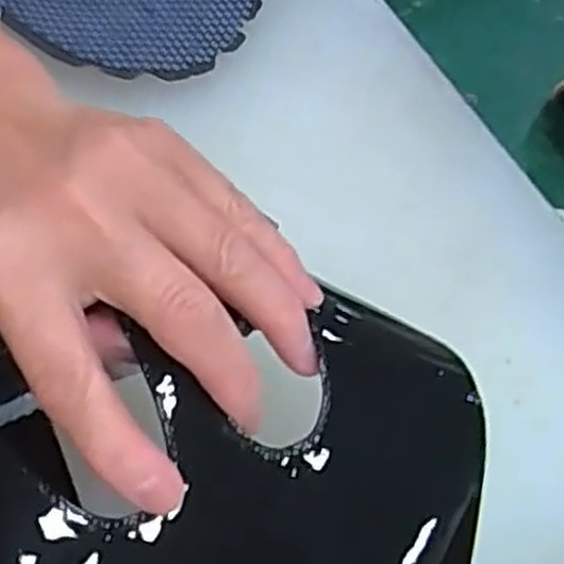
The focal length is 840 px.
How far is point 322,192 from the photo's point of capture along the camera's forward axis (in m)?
0.403

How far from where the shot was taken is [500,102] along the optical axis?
0.518 meters

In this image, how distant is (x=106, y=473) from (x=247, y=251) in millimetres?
73

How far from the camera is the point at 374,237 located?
15.33 inches

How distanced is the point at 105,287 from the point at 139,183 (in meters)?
0.030

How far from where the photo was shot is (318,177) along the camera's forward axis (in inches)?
16.04

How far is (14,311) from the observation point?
0.701 ft

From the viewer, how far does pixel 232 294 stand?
0.238 m

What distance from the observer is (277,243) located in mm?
251

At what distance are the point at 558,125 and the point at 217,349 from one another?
332 mm

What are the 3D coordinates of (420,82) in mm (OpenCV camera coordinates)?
(71, -103, 436)

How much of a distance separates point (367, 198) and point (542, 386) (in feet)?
0.389

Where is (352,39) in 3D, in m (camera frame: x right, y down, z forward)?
(0.038, -0.131, 0.453)

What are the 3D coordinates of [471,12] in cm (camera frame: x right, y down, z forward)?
(12.3, -17.6, 55.1)

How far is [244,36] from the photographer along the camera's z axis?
446 millimetres

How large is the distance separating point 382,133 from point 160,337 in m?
0.237

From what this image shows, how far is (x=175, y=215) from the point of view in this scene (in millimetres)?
232
